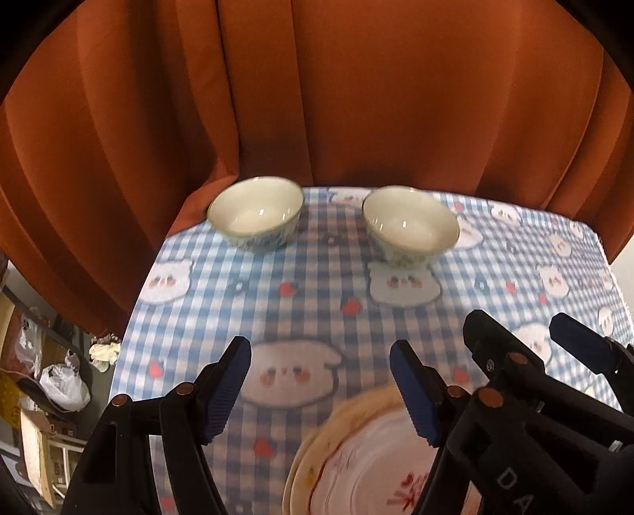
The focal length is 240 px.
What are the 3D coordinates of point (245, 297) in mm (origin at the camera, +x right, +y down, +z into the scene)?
(-91, 25, 290)

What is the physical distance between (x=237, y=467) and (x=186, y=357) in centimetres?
13.5

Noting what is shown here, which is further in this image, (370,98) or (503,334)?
(370,98)

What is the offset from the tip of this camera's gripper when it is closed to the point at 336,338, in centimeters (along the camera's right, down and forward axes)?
(1.8, 3.1, 12.8)

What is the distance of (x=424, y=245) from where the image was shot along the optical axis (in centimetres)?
30.8

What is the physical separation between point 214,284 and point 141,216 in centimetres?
24.3

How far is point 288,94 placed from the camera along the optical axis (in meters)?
0.266

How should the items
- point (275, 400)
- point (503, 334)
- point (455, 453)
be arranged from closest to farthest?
point (455, 453) → point (503, 334) → point (275, 400)

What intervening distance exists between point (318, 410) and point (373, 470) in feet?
0.266

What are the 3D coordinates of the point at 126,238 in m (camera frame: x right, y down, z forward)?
(-0.408, -0.082, 0.392)

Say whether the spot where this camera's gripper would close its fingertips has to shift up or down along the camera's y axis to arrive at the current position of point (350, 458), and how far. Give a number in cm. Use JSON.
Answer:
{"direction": "down", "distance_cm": 10.6}

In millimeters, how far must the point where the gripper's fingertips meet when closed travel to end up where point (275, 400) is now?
130

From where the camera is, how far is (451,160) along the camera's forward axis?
0.366 m

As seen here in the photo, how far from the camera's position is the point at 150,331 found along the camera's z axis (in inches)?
10.06

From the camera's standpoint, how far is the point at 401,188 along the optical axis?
0.310m

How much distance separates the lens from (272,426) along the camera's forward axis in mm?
201

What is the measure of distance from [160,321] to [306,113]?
35.7cm

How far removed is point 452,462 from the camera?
45 millimetres

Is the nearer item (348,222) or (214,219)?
(214,219)

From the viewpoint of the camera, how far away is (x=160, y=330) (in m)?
0.257

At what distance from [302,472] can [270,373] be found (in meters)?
0.111

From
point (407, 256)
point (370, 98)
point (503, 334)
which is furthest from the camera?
point (370, 98)

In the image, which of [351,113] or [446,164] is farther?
[446,164]

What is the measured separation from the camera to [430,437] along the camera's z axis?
0.061m

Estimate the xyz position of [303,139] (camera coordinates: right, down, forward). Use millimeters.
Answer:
(-25, -215, 337)

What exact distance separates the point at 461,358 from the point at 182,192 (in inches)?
21.60

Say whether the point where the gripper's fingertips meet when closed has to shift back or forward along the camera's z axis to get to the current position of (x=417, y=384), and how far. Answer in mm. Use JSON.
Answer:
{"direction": "back", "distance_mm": 52}
